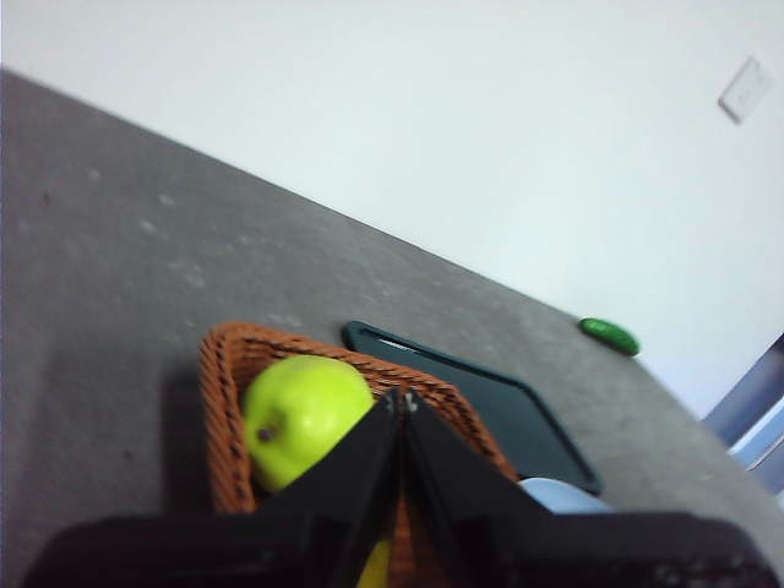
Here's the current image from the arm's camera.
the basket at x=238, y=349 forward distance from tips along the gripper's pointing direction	16.0 centimetres.
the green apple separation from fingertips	13.8 centimetres.
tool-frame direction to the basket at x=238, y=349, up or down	Down.
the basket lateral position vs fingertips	Left: 8.9 centimetres.
